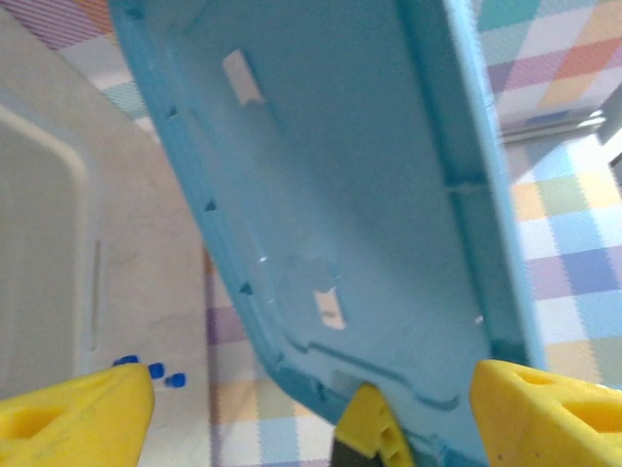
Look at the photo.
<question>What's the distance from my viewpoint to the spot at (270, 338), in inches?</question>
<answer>Looks like 12.6 in.</answer>
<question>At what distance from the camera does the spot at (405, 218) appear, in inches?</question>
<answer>I'd say 6.1 in.</answer>
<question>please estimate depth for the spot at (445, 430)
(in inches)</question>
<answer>The spot at (445, 430) sits about 7.9 in away.</answer>
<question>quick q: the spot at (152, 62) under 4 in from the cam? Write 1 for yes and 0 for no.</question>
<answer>0</answer>
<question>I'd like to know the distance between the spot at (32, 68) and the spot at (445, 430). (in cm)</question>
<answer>Estimated: 60.7 cm.</answer>
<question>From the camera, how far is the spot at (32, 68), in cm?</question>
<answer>The spot at (32, 68) sits about 48.9 cm away.</answer>
